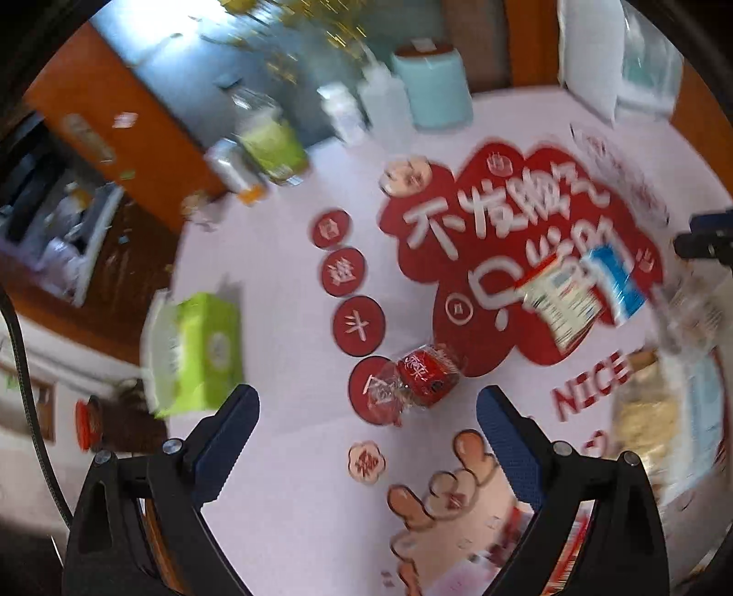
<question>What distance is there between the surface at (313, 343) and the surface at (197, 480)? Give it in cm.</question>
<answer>22.4 cm</answer>
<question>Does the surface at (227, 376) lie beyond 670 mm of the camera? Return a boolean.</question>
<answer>False</answer>
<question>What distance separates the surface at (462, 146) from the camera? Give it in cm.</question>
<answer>33.0 cm</answer>
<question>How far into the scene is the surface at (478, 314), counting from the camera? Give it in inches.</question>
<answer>9.6 in</answer>
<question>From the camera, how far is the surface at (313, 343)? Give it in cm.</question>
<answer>28.3 cm</answer>
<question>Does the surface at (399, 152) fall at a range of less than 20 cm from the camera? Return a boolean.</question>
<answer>False</answer>
